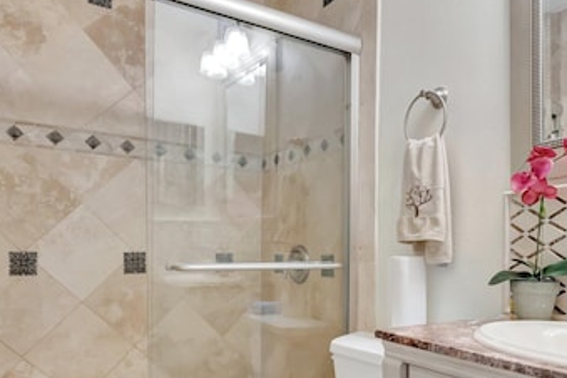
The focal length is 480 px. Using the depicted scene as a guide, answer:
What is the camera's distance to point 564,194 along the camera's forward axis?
1.14 meters

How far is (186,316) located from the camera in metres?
1.63

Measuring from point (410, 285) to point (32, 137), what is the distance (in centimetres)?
161

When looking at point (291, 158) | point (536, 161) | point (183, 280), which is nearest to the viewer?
point (536, 161)

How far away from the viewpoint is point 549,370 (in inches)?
24.4

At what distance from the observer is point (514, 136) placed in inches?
50.9

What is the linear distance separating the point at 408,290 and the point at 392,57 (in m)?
0.85

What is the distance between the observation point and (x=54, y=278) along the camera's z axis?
6.68 feet

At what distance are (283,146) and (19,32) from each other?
1126 millimetres

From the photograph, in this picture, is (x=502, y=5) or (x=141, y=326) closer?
(x=502, y=5)

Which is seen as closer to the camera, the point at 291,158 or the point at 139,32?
the point at 291,158

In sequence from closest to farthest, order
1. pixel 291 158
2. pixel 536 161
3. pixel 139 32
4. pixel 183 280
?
pixel 536 161 → pixel 183 280 → pixel 291 158 → pixel 139 32

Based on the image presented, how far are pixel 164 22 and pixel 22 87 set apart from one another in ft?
2.58

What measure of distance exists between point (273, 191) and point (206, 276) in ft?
1.39

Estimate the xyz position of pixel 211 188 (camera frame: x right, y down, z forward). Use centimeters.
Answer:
(-24, 1, 174)

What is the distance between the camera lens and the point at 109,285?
2.12 metres

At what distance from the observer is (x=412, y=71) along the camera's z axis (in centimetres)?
166

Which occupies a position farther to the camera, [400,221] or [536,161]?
[400,221]

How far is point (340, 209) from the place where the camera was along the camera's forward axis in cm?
185

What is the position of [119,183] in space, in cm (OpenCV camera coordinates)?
(-70, -1, 219)

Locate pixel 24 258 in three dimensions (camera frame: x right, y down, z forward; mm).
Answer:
(-1017, 289, 2005)

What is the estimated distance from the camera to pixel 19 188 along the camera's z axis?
6.66 feet

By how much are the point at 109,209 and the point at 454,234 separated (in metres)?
1.47
